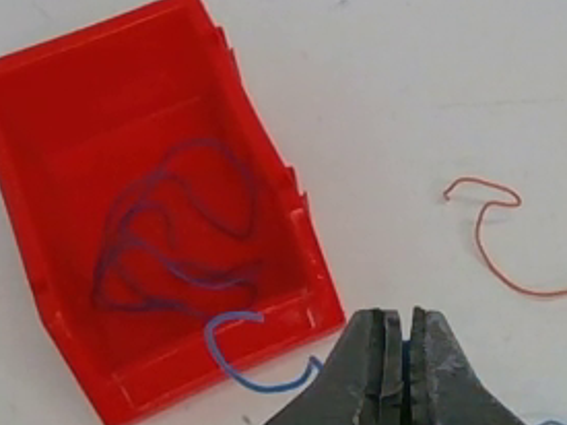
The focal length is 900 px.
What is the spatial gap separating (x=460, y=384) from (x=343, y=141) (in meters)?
0.405

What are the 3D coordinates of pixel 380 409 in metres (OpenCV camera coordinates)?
(0.011, 0.022, 0.098)

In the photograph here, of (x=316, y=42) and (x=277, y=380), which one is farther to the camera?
(x=316, y=42)

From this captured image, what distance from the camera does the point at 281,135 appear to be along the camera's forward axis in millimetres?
511

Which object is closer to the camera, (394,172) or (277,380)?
(277,380)

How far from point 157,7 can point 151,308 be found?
0.492ft

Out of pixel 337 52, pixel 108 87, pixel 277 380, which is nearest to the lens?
pixel 277 380

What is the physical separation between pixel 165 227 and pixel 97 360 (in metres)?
0.095

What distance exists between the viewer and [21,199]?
416mm

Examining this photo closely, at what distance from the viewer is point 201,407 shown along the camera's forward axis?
1.464 feet

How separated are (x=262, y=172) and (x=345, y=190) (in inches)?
3.53

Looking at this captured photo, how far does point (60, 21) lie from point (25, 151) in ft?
0.407

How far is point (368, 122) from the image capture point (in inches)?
20.02

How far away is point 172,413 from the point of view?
1.466 ft

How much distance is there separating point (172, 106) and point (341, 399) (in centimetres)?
42.4

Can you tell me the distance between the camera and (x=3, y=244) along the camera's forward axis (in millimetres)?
500

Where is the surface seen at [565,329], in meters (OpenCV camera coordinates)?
(0.144, 0.059, 0.441)

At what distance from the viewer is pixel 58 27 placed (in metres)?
0.562

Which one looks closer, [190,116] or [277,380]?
[277,380]

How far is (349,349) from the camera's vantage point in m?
0.121

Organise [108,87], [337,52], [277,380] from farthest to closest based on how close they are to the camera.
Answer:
[337,52], [108,87], [277,380]

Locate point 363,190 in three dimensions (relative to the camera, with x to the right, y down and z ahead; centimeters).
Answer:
(4.5, -1.2, 49.0)

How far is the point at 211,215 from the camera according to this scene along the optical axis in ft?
1.590
